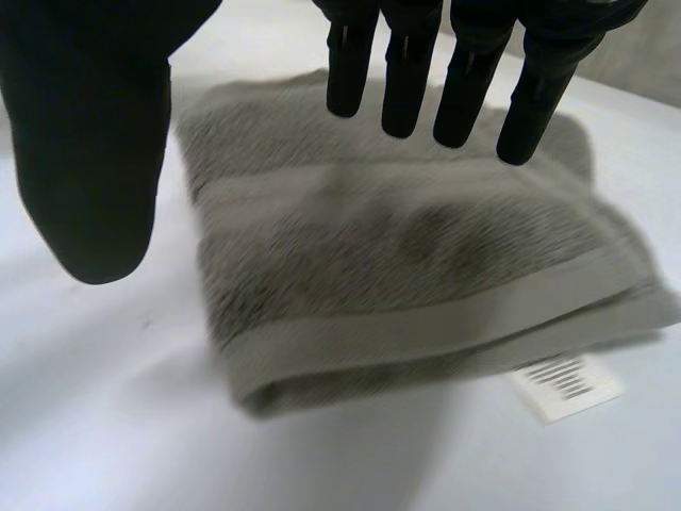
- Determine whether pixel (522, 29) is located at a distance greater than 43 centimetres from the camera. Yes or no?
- Yes
